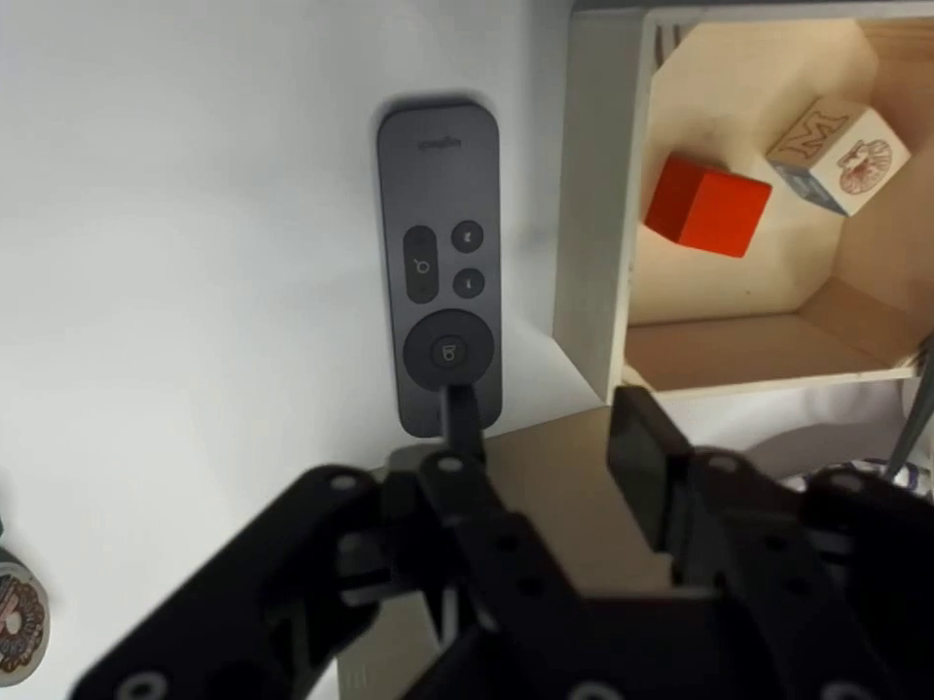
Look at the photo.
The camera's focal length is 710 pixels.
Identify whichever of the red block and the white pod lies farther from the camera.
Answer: the white pod
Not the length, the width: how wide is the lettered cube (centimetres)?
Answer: ~4.0 centimeters
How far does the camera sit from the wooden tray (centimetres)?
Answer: ~24.7 centimeters
